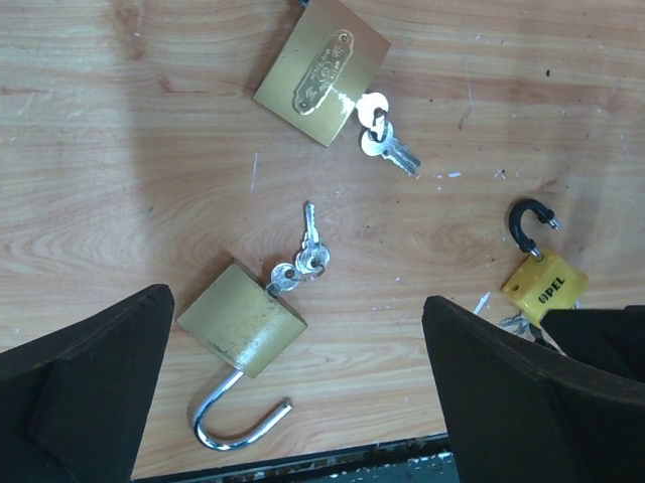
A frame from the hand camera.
From the camera, how far is pixel (524, 163) in cm? Number only. Answer: 30.5
From where this photo was taken, how far away is the worktop @ (14, 151) in cm? Number only. Answer: 21.2
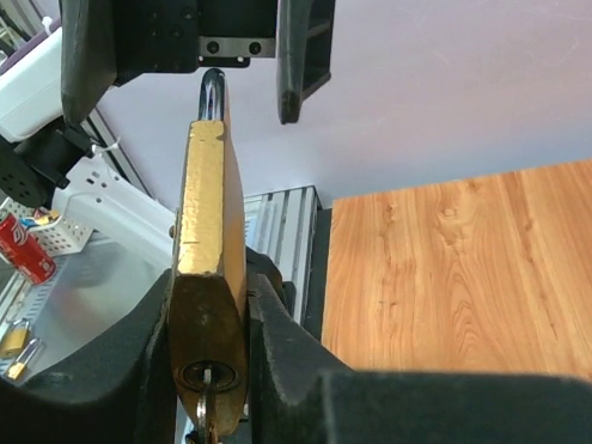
From the camera, how far is the rectangular brass padlock @ (206, 233) in cm? Number only. Answer: 10.0
From where this photo was taken, how far away is pixel (273, 98) in cm? Number only. Answer: 76.3
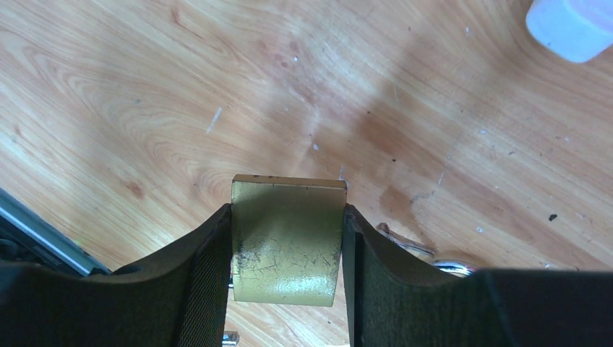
From the camera, how far is the padlock @ (288, 242) in cm? Number only. Answer: 13.8
From where this photo was taken, how far away is pixel (212, 141) in cm? Number only. Answer: 21.1
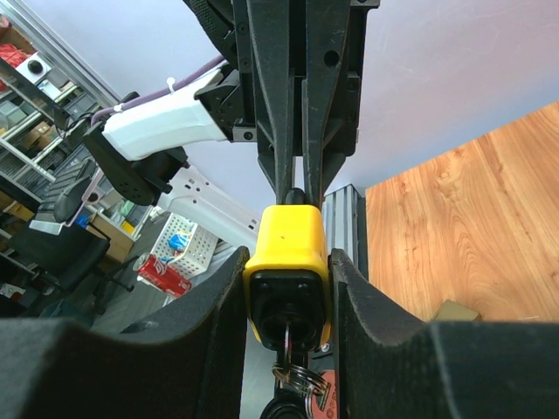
From the camera, how far is pixel (87, 30) in cm? Number only. Answer: 71.1
From where this photo was taken, how far away is pixel (145, 299) in cm? Number only. Answer: 312.5
